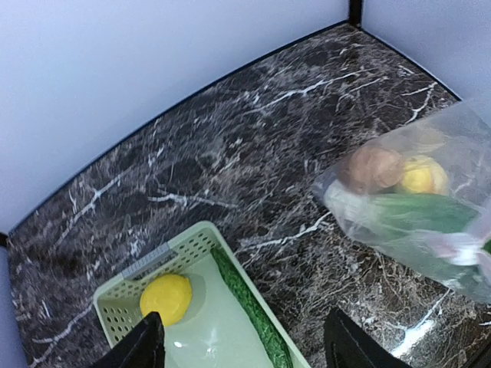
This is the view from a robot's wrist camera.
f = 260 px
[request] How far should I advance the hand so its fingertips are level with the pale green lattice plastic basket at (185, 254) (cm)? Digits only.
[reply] 21.7
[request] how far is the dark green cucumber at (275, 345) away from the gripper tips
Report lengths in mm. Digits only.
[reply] 248
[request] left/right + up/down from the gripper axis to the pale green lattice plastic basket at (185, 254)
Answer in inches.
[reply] 3.1 to the left, then 5.6 down
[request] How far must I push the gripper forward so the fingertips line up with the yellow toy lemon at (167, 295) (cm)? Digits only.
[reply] 17.1
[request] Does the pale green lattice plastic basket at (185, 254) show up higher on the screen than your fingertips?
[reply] yes
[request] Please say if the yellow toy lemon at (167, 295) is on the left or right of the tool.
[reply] left
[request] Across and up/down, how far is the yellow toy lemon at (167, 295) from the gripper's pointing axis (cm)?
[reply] 9.9 to the left, then 17.8 down
